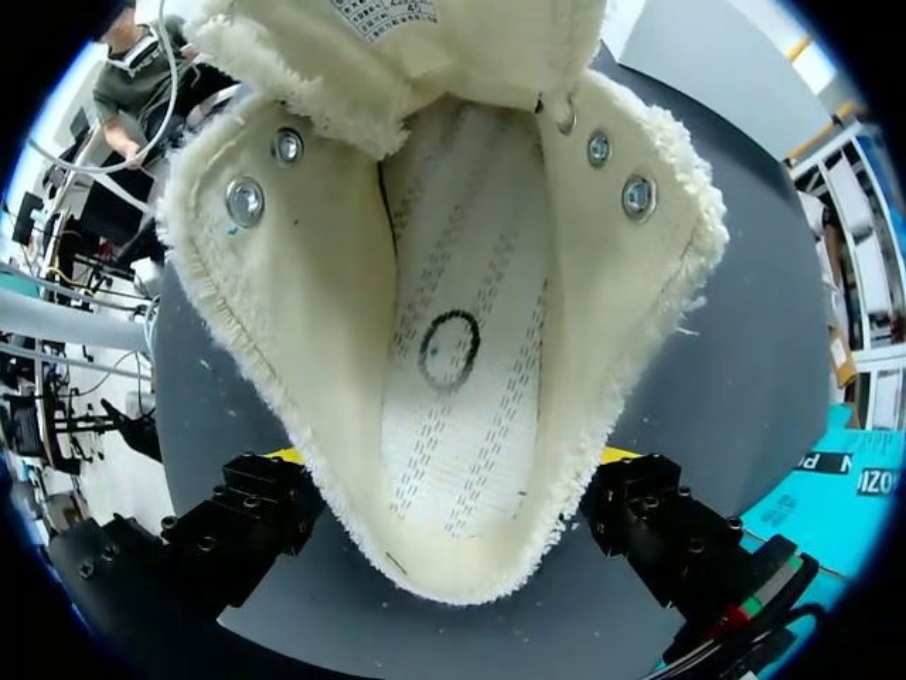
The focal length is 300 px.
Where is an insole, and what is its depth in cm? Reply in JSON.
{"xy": [467, 187], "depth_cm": 12.7}
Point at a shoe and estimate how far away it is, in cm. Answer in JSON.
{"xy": [445, 237], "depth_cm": 12.4}
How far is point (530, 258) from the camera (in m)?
0.12
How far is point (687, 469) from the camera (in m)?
0.12
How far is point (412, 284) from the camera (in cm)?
12.2
